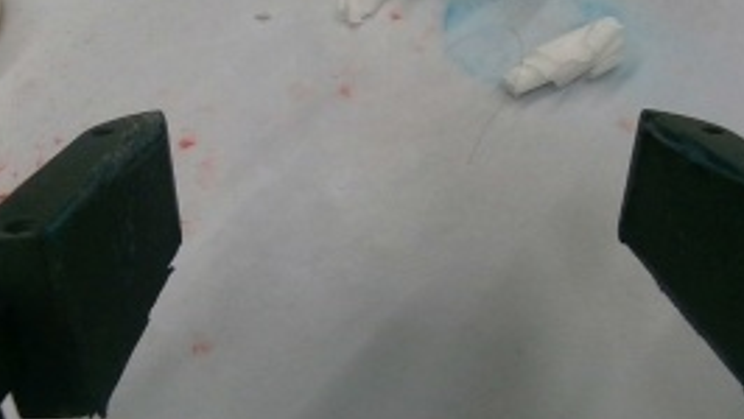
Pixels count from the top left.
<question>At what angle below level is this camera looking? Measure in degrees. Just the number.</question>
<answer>59</answer>
